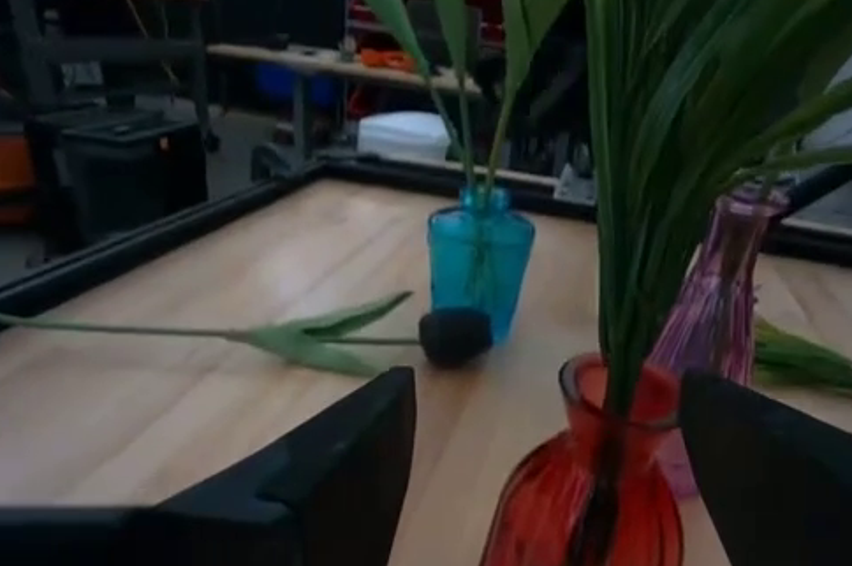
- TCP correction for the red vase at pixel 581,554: right 1.1 cm; down 6.8 cm
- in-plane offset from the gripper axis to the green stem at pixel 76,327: left 27.1 cm; down 7.8 cm
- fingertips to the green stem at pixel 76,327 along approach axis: 21.8 cm
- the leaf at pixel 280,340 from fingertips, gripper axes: left 14.6 cm; down 8.5 cm; forward 21.7 cm
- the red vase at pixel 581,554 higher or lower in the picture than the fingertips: lower
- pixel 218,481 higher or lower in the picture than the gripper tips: lower
